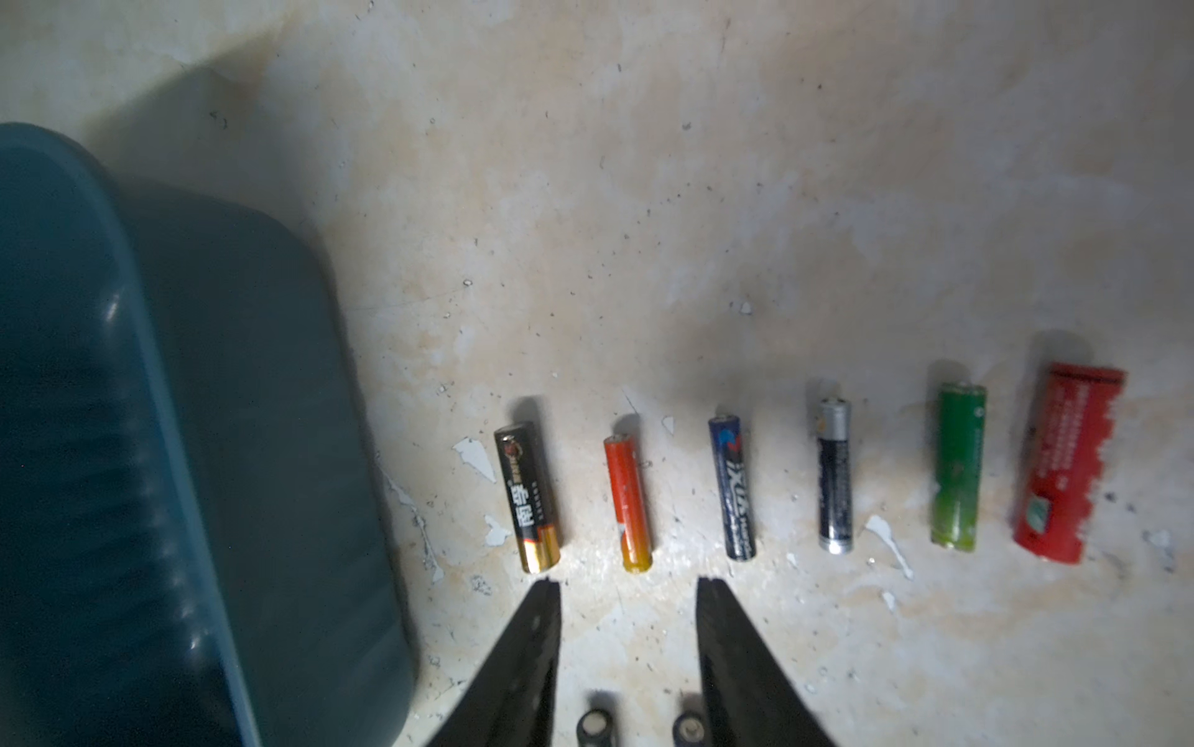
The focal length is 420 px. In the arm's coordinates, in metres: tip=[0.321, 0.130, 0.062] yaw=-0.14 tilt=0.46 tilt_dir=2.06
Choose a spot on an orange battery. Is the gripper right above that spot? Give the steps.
Orange battery: pixel (619, 444)
Going straight down, the gripper lands at: (667, 510)
Gap right in the image ≈ -0.014 m
Gap up in the image ≈ 0.023 m
Image right, in the arm's axes = (cos(yaw), sin(yaw)) = (cos(-0.14), sin(-0.14)) = (0.990, -0.140)
Image up, in the arm's axes = (-sin(yaw), cos(yaw)) = (0.140, 0.990)
Move = gap right * image right + gap up * image up = -0.014 * (0.990, -0.140) + 0.023 * (0.140, 0.990) = (-0.011, 0.025) m
Goal = tip + move = (0.321, 0.130) + (-0.011, 0.025) = (0.310, 0.155) m
Length of the move = sqrt((-0.011)^2 + 0.025^2) = 0.027 m
Lined up (within 0.02 m)? 0.027 >= 0.02, so no
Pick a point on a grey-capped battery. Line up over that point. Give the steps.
Grey-capped battery: pixel (835, 408)
Going straight down, the gripper lands at: (667, 510)
Gap right in the image ≈ 0.049 m
Gap up in the image ≈ 0.038 m
Image right, in the arm's axes = (cos(yaw), sin(yaw)) = (cos(-0.14), sin(-0.14)) = (0.990, -0.140)
Image up, in the arm's axes = (-sin(yaw), cos(yaw)) = (0.140, 0.990)
Move = gap right * image right + gap up * image up = 0.049 * (0.990, -0.140) + 0.038 * (0.140, 0.990) = (0.054, 0.031) m
Goal = tip + move = (0.321, 0.130) + (0.054, 0.031) = (0.375, 0.161) m
Length of the move = sqrt(0.054^2 + 0.031^2) = 0.062 m
Lined up before the move (within 0.02 m)? 0.062 >= 0.02, so no
